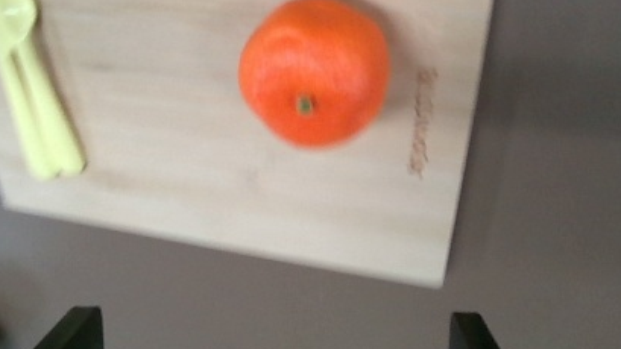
The gripper must shift which way to line up with the orange at 315,66, left or right?
Right, I think.
Hand frame: the orange at 315,66's up/down offset from the tool axis?
Roughly 3 in up.
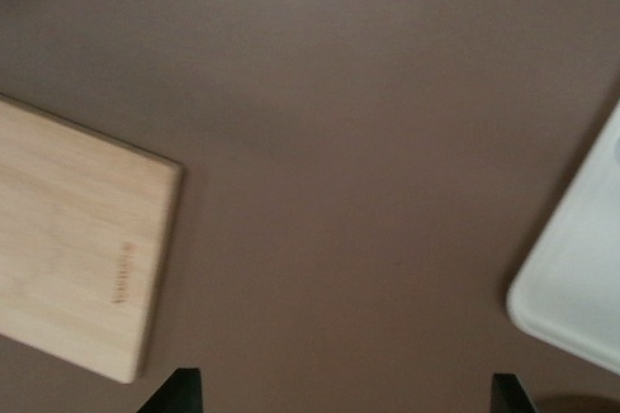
The gripper must shift which way to line up with the board at 71,205, left or right?
Left, I think.
Hand frame: the board at 71,205's up/down offset from the tool axis?
Roughly 2 in up.
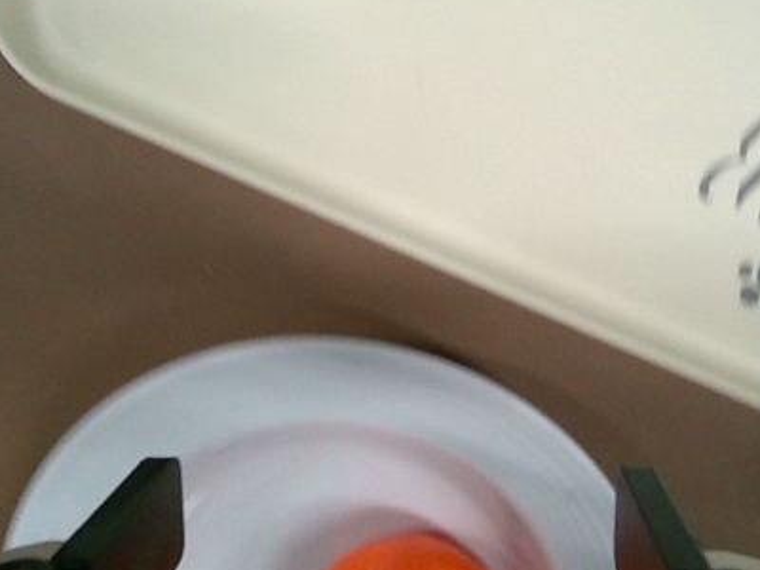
The gripper must shift which way to line up with the tray at 665,52, left or right?
Right, I think.
Hand frame: the tray at 665,52's up/down offset from the tool axis?
Roughly 4 in up.
